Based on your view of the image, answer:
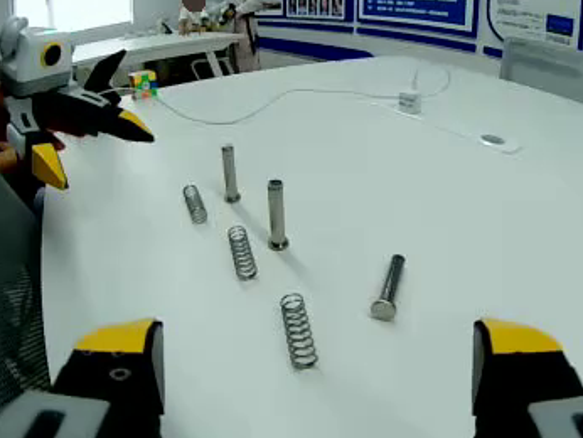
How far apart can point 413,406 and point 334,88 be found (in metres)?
0.696

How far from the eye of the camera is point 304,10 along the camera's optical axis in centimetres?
319.6

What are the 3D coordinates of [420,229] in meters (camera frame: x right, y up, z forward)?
(0.114, -0.012, 0.303)

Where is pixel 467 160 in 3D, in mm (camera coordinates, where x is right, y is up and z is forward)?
(228, 70, 416)

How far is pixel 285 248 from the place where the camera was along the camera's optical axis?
289mm

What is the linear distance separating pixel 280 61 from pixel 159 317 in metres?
4.109

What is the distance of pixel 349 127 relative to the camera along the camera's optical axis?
1.734 ft

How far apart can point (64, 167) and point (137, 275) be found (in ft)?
0.942

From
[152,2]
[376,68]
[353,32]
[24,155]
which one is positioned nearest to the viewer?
[24,155]

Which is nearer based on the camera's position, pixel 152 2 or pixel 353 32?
pixel 353 32

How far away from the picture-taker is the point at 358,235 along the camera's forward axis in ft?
0.988

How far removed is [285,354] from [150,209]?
0.701 ft

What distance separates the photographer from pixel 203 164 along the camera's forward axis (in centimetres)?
42.9

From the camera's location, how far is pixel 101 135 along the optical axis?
0.532 metres

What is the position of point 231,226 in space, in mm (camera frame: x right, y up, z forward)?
(-54, -8, 317)

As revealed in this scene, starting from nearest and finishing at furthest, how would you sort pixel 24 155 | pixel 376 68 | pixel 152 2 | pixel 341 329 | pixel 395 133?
pixel 341 329
pixel 24 155
pixel 395 133
pixel 376 68
pixel 152 2

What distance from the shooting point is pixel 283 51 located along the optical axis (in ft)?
12.309

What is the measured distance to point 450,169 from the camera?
15.78 inches

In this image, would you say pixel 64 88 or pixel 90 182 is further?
pixel 90 182

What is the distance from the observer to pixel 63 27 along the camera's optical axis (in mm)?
3155

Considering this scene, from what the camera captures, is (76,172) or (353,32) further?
(353,32)

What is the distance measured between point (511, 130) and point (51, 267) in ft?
2.208

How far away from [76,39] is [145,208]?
440.0 centimetres
